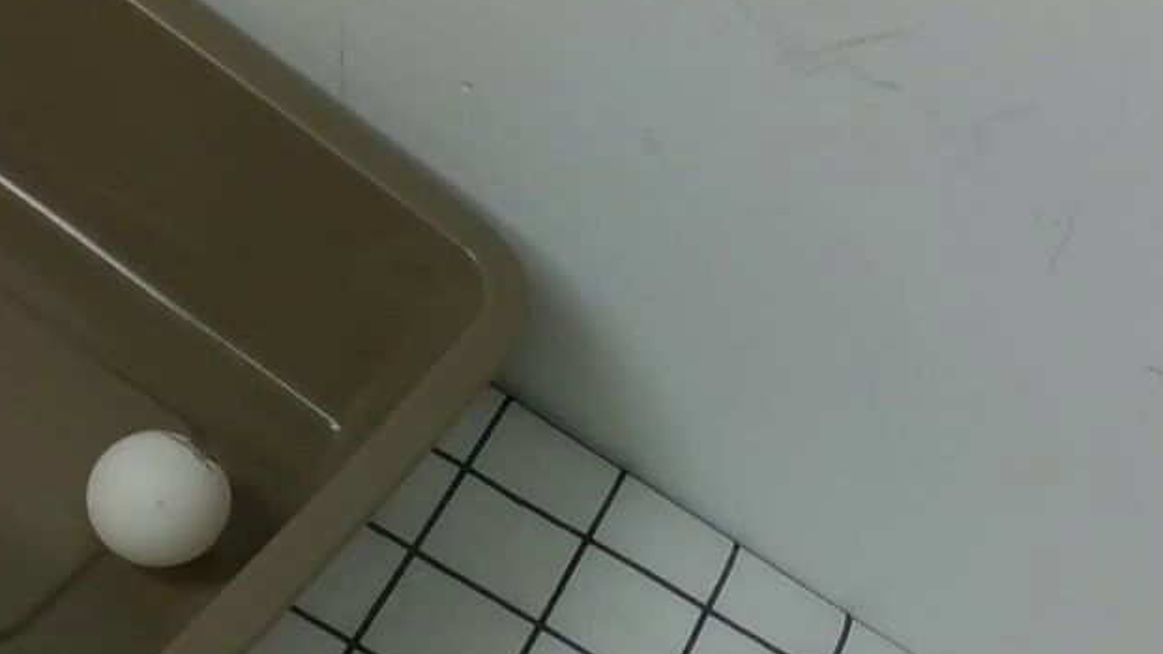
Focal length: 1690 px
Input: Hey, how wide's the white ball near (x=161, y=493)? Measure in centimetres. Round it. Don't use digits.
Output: Four centimetres.
